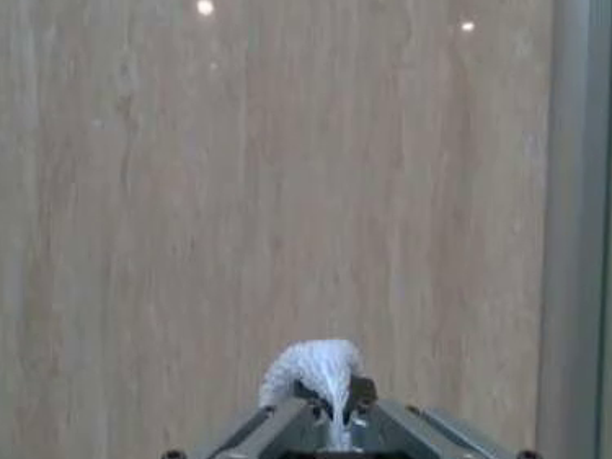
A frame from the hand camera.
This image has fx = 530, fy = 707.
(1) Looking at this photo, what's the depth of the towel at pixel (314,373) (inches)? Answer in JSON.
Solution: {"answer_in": 7.7}
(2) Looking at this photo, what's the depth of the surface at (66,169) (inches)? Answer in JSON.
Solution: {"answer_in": 15.8}
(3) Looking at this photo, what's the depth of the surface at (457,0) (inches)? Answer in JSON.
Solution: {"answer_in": 17.2}
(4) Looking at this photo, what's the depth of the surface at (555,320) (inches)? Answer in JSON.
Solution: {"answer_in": 17.0}
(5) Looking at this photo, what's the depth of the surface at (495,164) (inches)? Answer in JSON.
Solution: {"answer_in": 17.4}
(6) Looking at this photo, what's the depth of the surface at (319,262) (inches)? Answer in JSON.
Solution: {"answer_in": 16.7}
